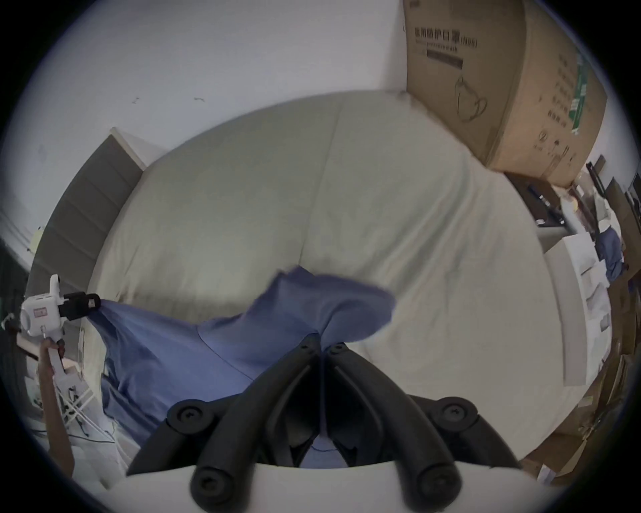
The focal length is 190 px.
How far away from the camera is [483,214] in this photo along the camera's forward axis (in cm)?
25.3

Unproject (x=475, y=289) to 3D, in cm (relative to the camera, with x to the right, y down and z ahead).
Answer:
(21.8, 4.5, 20.7)

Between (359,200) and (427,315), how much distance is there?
8.07 inches

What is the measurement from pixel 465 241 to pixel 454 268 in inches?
2.18

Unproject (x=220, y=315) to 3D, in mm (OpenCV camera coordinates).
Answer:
(-150, 88, 252)

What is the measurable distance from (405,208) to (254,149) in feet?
1.360

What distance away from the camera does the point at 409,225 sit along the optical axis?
26.6 centimetres

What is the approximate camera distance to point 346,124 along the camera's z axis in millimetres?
435

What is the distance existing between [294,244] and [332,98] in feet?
2.183

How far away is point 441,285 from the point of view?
22.0 cm

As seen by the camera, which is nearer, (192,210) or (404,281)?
(404,281)

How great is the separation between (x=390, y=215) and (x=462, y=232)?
12.3 cm

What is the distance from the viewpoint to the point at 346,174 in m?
0.336

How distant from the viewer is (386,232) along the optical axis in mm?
267

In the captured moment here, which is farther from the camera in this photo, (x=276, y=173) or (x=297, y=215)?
(x=276, y=173)

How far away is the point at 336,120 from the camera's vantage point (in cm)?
45.3

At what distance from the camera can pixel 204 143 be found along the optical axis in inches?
23.15

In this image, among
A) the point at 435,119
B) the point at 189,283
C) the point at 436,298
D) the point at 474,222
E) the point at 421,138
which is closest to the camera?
the point at 436,298

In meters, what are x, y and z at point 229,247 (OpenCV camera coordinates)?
(-0.157, -0.017, 0.304)

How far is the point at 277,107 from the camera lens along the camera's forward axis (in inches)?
23.60

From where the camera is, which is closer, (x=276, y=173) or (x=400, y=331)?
(x=400, y=331)

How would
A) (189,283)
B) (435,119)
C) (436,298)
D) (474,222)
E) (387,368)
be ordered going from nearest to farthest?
1. (387,368)
2. (436,298)
3. (474,222)
4. (189,283)
5. (435,119)

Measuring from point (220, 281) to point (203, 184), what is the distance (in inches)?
12.23
